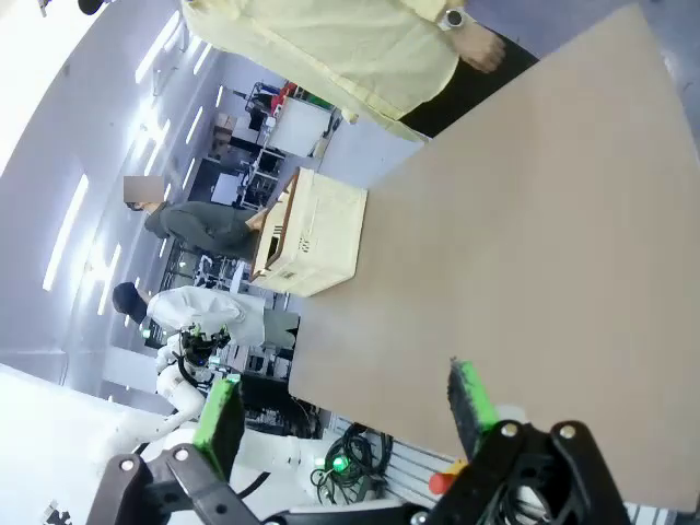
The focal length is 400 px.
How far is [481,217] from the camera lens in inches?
23.26

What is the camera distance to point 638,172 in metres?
0.337

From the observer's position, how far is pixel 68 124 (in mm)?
2372

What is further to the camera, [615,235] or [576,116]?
[576,116]

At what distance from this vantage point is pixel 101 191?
3449 mm

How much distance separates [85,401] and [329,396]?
146.5 centimetres

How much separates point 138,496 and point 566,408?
0.410 metres

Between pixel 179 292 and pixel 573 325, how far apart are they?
2013 mm

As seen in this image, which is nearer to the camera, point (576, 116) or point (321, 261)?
point (576, 116)

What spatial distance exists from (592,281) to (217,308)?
189.9 centimetres

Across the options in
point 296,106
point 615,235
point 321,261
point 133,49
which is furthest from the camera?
point 296,106

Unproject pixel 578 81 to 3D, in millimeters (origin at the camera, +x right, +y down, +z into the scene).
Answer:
(327, -267, 442)

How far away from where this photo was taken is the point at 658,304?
0.288m

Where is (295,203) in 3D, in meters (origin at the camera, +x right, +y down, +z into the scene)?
(-0.126, -0.165, 0.964)

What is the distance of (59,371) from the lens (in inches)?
114.77

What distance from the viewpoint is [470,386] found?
0.117m

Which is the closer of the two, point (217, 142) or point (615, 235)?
point (615, 235)

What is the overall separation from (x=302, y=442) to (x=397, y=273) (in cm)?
59.5

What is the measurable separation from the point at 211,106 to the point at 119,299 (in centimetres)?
431.4

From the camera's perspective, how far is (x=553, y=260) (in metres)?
0.432

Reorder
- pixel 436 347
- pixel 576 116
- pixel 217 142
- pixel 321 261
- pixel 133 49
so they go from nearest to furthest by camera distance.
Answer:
pixel 576 116 < pixel 436 347 < pixel 321 261 < pixel 133 49 < pixel 217 142

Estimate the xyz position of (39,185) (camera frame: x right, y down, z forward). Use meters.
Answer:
(-2.217, -0.613, 2.178)

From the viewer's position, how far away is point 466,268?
592 millimetres
